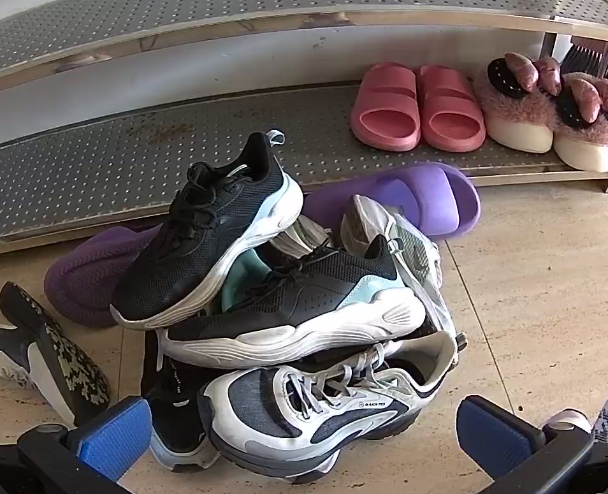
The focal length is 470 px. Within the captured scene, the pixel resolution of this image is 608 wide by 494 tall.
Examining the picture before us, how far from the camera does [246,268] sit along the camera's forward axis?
1.542 feet

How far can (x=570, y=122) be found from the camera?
627mm

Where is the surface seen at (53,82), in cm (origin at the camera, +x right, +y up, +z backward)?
(-45.0, 30.4, -72.8)

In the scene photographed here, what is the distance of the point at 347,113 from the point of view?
0.759 metres

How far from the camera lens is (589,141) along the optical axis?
0.620 meters

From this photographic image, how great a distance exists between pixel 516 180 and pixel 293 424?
20.17 inches

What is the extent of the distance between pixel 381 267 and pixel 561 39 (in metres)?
0.748

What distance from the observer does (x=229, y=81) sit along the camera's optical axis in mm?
801

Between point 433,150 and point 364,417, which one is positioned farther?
point 433,150

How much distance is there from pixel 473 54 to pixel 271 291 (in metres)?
0.691

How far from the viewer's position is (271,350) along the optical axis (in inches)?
13.86

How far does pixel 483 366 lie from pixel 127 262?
427 millimetres

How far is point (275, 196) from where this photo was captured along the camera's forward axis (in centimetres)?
46.1

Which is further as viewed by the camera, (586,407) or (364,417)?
(586,407)

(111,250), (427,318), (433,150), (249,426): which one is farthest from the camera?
(433,150)

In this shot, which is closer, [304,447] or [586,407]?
[304,447]

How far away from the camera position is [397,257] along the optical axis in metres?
0.432

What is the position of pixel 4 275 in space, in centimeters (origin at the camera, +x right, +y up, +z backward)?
(-46.2, -3.7, -62.0)

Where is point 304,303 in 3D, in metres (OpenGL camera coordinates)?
(0.000, -0.044, -0.372)

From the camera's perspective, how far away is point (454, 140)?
0.658 metres

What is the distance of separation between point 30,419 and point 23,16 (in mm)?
597

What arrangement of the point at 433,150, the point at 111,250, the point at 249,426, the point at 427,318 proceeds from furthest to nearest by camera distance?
the point at 433,150, the point at 111,250, the point at 427,318, the point at 249,426

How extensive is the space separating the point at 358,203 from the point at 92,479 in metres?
0.480
